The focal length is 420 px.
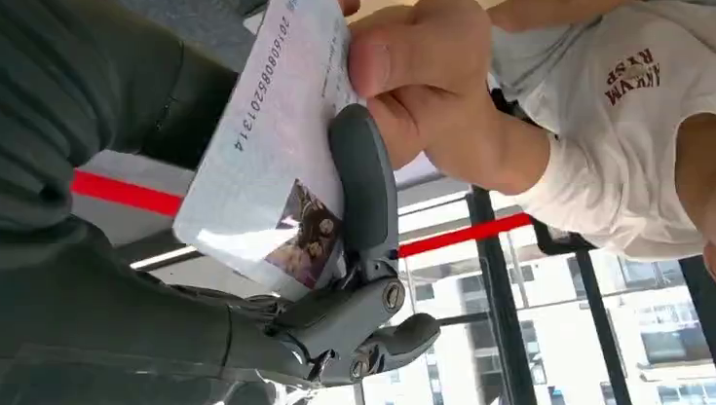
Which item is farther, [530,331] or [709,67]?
[530,331]

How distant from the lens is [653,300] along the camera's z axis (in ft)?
10.46

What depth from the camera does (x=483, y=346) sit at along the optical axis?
342.3 centimetres

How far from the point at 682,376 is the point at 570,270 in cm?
106.6

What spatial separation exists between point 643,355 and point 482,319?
3.975 feet

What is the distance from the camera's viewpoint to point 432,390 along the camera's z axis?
347.9cm

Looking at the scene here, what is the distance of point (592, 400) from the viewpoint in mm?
3111

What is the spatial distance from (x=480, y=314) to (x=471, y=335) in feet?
0.62

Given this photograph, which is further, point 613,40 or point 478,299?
point 478,299

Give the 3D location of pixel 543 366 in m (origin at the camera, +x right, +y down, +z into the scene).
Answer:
(1.483, 1.318, 3.293)

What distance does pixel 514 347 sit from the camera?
3.14 metres

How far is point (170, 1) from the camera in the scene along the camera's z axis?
1.48 metres

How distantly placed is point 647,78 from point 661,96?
0.121ft

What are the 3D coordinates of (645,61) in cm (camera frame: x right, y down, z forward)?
(41.7, -20.5, 60.5)

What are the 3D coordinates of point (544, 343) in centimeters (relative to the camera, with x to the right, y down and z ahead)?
(150.0, 113.7, 332.1)

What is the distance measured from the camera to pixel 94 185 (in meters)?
0.78

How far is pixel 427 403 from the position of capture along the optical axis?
3463mm

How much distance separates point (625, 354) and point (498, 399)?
104.0 centimetres

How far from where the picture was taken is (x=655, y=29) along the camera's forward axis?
0.61 metres

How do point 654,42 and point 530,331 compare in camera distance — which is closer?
point 654,42

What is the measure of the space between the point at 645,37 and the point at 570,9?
0.16 metres
